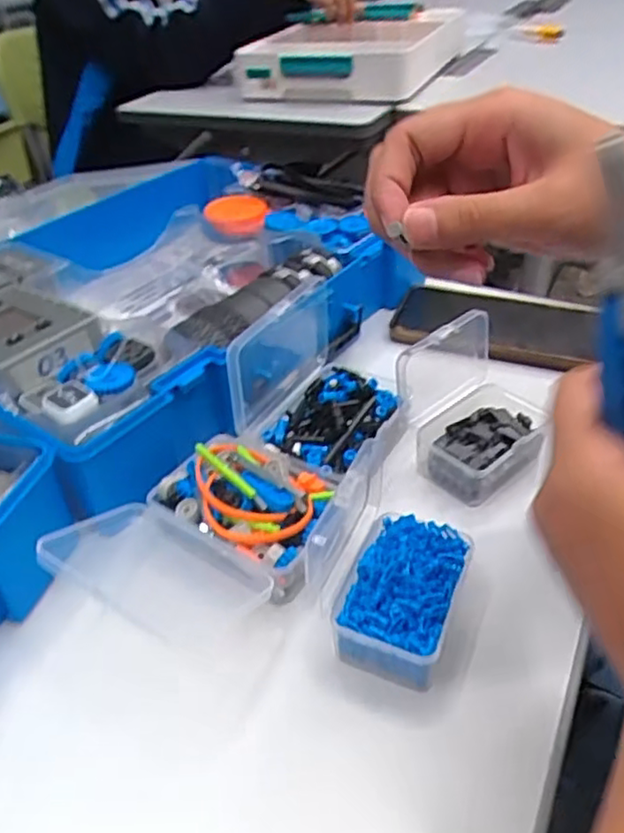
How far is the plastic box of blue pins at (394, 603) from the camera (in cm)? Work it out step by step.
Opposite edges: (423, 520), (373, 673)
Actual span ≈ 7.6 cm
Span in pixels = √((423 - 373)² + (673 - 520)²) = 161 px
Focal length ≈ 650 px
Distance from the camera = focal length · actual span / span in pixels = 650 · 7.6 / 161 = 30.7 cm
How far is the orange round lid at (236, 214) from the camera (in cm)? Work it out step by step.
Opposite edges: (203, 213), (268, 213)
Actual span ≈ 5.7 cm
Span in pixels = 268 - 203 = 65 px
Distance from the camera = focal length · actual span / span in pixels = 650 · 5.7 / 65 = 57.0 cm
